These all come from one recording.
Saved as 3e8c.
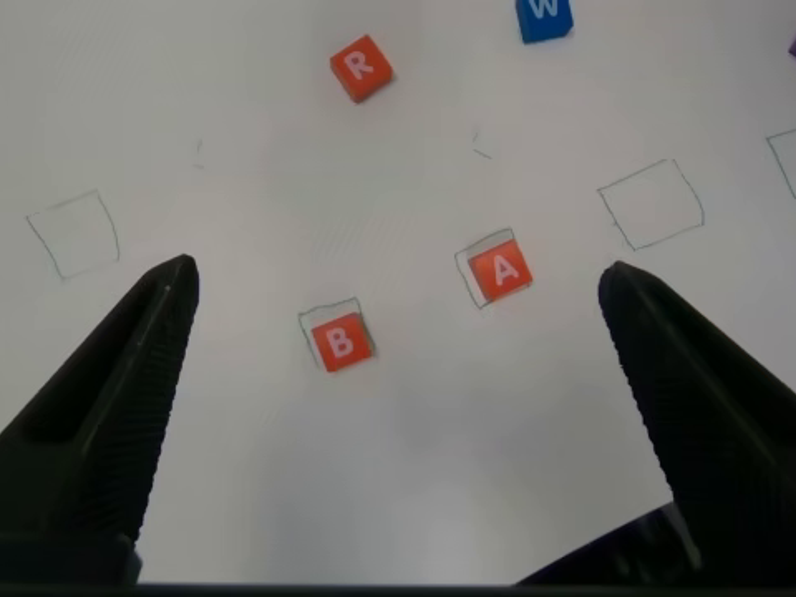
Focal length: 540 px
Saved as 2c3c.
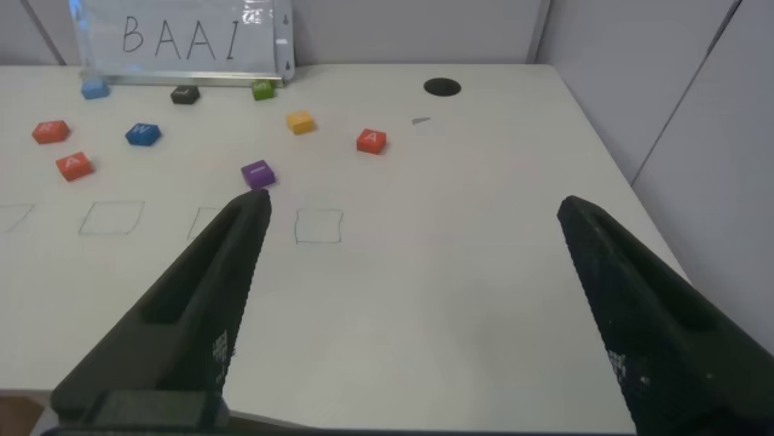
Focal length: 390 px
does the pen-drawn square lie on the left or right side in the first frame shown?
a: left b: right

b: right

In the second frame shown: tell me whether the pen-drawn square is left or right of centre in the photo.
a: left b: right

a: left

